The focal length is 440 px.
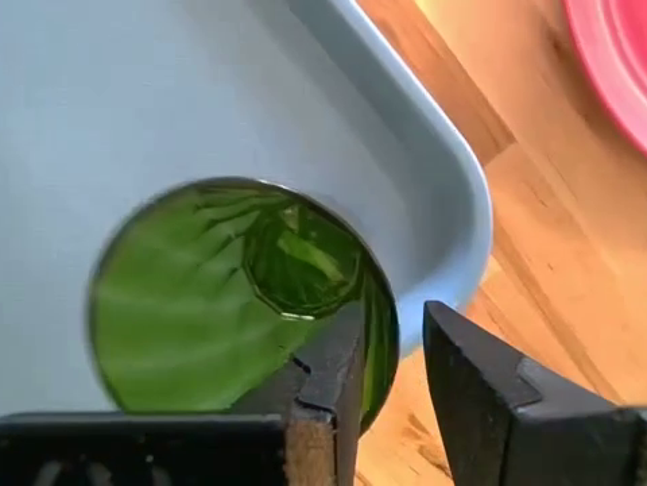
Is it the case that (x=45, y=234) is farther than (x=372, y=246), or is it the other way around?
(x=45, y=234)

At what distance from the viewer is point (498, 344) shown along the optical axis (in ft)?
0.256

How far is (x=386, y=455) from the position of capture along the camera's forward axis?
253mm

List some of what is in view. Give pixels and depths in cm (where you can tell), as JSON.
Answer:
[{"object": "grey-blue tray", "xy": [119, 110], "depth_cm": 23.6}, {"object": "dark green cup", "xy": [228, 297]}]

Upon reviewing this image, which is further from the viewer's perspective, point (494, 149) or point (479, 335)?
point (494, 149)

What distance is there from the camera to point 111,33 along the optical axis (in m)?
0.229

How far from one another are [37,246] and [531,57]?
28.2 cm

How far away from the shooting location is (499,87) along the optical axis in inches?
8.24

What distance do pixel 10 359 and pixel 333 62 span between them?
0.254 meters

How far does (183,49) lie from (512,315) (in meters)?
0.220

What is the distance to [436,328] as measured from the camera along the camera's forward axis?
0.090 metres

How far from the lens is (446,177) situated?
0.689 ft

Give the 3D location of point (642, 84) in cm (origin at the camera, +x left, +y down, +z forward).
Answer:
(-14.8, -7.4, 19.0)

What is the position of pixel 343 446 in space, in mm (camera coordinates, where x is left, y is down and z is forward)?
(-3, 31, 66)

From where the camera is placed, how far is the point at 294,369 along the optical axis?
0.229 feet

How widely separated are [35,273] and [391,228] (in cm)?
20.3

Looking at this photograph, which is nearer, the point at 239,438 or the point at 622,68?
the point at 239,438

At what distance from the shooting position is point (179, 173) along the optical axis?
237 millimetres
